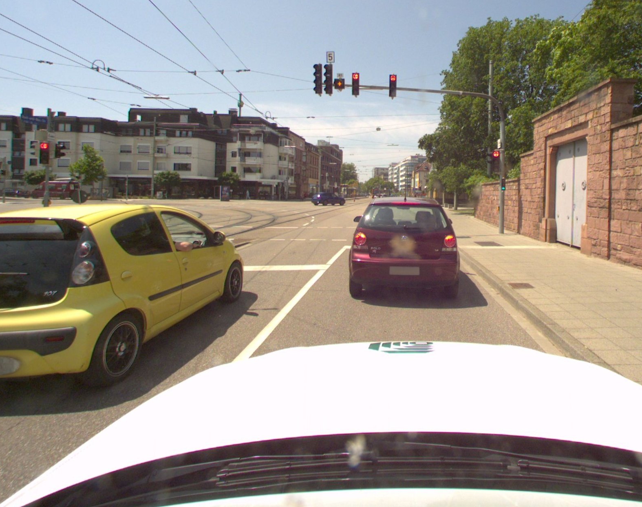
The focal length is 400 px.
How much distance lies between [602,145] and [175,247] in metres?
8.44

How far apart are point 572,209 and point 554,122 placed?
8.51 ft

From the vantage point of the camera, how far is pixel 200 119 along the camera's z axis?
7414cm

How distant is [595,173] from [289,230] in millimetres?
11431

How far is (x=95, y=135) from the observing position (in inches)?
2673

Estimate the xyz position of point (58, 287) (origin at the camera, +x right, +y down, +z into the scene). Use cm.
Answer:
(-199, 22, 362)

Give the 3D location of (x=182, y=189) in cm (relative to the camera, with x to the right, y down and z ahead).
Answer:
(-2229, -1083, 7040)

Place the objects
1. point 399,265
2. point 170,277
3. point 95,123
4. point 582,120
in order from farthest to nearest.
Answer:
1. point 95,123
2. point 582,120
3. point 399,265
4. point 170,277

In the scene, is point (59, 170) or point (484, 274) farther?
point (59, 170)

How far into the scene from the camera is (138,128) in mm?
69481

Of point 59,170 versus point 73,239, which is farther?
point 59,170

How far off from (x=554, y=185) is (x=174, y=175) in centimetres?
6284

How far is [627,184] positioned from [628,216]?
0.61 metres

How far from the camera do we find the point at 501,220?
1405cm

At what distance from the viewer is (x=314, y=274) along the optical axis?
7.56 metres

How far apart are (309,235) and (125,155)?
6687cm

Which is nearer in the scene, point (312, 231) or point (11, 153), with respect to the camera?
point (312, 231)

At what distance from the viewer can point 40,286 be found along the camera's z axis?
3.51 metres

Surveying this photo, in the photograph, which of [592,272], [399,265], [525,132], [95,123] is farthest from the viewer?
[95,123]

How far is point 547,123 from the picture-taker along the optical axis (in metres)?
10.5

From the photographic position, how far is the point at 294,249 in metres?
11.0

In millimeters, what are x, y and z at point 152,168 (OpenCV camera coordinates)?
(-24322, -12906, 63320)

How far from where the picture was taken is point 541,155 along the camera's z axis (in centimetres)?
1113
